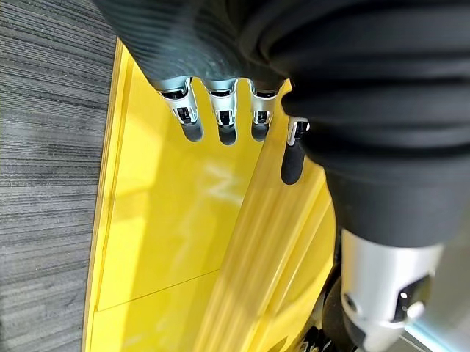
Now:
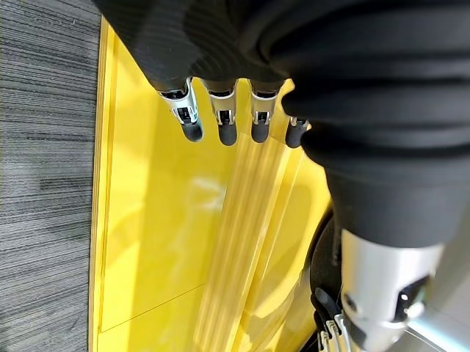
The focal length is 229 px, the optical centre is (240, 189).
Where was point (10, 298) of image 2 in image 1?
[8, 266]
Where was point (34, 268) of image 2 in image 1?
[35, 237]
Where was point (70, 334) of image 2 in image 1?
[66, 310]
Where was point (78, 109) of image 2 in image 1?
[95, 73]
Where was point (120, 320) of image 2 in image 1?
[118, 301]
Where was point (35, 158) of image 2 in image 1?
[46, 121]
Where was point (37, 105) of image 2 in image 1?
[52, 63]
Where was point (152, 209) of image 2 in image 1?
[162, 187]
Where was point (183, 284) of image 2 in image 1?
[186, 271]
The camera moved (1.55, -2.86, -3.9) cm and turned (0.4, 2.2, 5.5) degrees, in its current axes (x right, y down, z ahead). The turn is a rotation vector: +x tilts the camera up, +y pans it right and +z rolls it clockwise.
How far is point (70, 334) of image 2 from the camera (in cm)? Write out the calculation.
Same point in image 1: (66, 310)
Lens distortion: small
Corrected for the turn = (66, 310) rotated by (-0.4, -2.2, -5.5) degrees = (64, 333)
Shift in x = 64 - 70 = -6 px, too small to triangulate
Depth by eye: about 65.4 cm
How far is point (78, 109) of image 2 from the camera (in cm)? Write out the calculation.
Same point in image 1: (95, 73)
Lens distortion: small
Corrected for the turn = (95, 73) rotated by (-0.4, -2.2, -5.5) degrees = (72, 87)
Shift in y = 87 - 109 = -22 px
Pixels from centre = 87 - 189 = -102 px
Depth = (focal length * move down - pixels from centre * move ahead) / shift = (229 * (-2.86) - (-102) * (-3.9)) / (-22) = (-654.94 - 397.8) / (-22) = -1052.74 / (-22) = 47.9 cm
